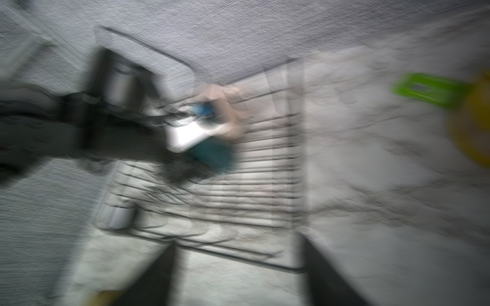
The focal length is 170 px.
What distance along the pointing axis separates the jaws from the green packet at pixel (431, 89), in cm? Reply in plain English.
24.6 centimeters ahead.
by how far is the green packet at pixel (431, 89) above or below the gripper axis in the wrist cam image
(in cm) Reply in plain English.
4.2 centimeters up in the tool frame.
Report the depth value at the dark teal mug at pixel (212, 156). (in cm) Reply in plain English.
Close to 32.1 centimeters.
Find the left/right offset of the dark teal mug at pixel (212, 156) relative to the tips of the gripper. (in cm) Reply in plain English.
5.2 centimeters to the left to line up with the dark teal mug at pixel (212, 156).
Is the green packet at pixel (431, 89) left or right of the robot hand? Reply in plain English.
Easy: right.
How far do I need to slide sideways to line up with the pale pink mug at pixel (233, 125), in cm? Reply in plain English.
1.5 centimeters to the left, roughly.
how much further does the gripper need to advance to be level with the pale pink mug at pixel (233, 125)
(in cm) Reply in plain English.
Close to 33.4 centimeters.
